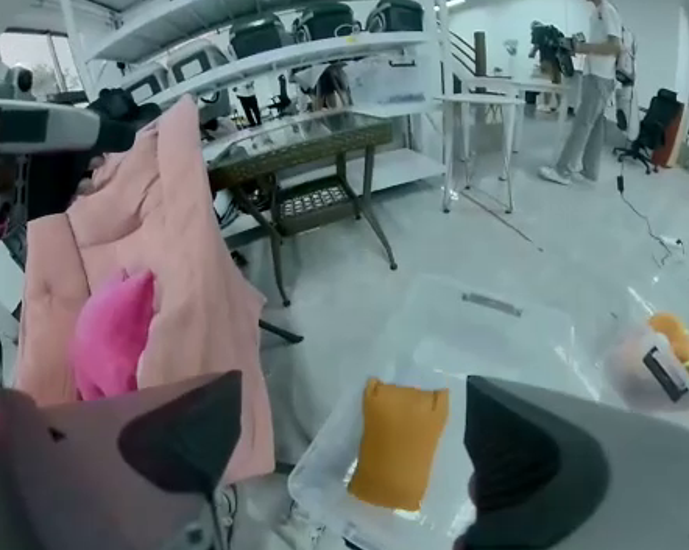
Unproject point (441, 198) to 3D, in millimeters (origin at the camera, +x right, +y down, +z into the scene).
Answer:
(689, -538, 1537)

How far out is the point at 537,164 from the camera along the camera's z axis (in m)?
1.748

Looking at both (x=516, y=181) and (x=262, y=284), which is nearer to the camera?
(x=262, y=284)

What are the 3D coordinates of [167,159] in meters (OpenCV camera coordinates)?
(-0.407, -0.257, 0.431)

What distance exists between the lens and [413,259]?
115.2 centimetres

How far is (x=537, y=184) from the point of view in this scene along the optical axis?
4.887ft

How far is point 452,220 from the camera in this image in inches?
52.52

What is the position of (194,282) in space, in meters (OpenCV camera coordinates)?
(-0.224, 0.013, 0.319)

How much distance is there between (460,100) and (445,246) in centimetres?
75.1

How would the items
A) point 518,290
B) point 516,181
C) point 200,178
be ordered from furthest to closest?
point 516,181
point 518,290
point 200,178

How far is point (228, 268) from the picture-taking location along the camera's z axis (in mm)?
426

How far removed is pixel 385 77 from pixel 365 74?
0.180m

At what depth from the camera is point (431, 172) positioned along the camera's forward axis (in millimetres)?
1538

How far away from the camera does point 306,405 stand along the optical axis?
0.748 m

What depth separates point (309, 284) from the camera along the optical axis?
3.820 feet

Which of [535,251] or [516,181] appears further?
[516,181]

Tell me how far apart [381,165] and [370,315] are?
130.2 cm

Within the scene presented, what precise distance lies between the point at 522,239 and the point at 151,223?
1.598 m

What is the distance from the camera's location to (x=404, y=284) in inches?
41.36

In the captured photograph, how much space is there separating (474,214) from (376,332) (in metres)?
1.020

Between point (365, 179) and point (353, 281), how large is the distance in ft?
1.583

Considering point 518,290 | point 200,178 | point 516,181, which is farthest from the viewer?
point 516,181
